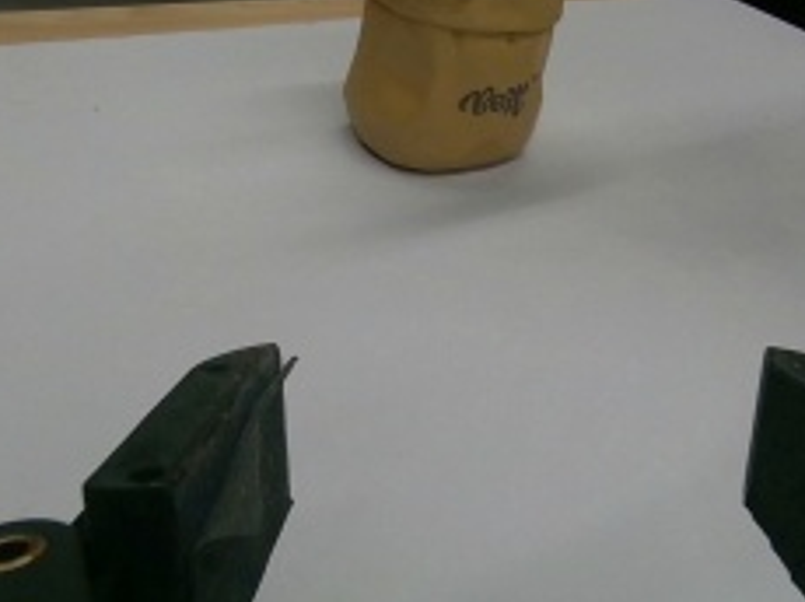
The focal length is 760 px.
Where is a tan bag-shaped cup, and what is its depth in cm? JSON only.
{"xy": [442, 92], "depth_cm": 29.5}
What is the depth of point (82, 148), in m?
0.294
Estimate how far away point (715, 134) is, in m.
0.408
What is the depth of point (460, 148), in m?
0.314
